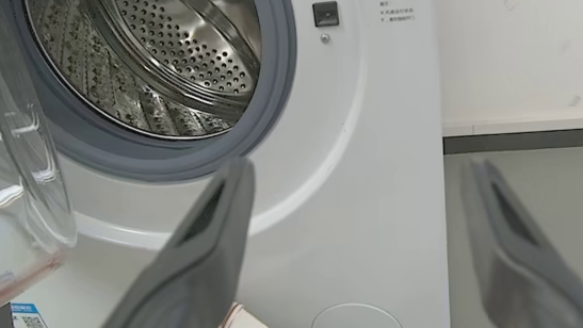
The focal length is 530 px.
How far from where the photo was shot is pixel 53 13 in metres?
0.823

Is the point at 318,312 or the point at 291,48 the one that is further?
the point at 318,312

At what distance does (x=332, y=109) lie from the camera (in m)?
0.516

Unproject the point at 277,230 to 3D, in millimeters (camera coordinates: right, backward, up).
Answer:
(-15, -585, -72)

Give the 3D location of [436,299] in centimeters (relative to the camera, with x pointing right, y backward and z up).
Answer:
(16.5, -59.5, -15.5)

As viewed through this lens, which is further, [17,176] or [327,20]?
[327,20]

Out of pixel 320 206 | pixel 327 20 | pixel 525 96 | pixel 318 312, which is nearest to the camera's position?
pixel 327 20

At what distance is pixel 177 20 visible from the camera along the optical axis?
91.1cm

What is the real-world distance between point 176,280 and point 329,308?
0.572 metres

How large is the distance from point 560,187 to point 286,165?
0.668 metres

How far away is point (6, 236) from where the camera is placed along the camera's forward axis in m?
0.322

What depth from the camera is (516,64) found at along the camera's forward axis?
102.3 centimetres

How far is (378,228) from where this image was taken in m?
0.558

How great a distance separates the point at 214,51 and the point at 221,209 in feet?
2.822

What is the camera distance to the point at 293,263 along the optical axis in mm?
606

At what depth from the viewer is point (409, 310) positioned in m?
0.612

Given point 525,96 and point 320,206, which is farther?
point 525,96

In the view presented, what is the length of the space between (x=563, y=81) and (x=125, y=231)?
872 mm

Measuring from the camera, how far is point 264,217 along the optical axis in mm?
592

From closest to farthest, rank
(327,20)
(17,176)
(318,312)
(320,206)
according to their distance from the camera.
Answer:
(17,176) → (327,20) → (320,206) → (318,312)

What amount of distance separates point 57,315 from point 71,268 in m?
0.106

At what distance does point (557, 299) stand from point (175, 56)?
3.037ft

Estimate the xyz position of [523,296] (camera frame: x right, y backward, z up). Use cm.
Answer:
(3.6, -7.9, -2.1)
